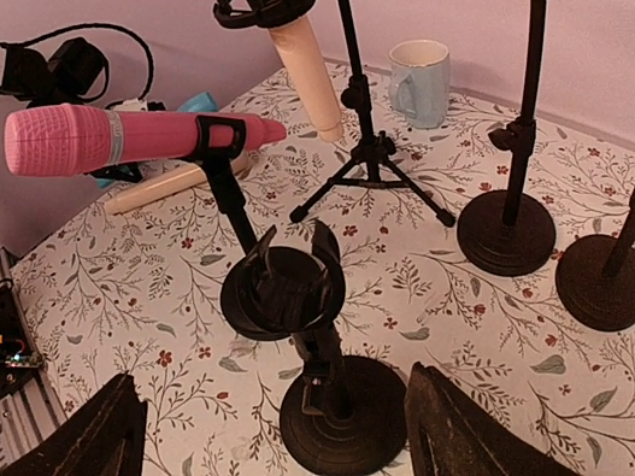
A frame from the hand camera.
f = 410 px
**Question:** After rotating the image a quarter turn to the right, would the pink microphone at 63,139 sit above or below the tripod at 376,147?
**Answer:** above

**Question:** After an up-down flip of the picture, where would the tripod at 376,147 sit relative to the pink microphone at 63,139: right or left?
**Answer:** right

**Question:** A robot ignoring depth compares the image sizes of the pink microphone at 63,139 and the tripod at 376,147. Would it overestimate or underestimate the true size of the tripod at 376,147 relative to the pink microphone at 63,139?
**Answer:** underestimate

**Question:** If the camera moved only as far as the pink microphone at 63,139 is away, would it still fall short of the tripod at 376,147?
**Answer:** yes

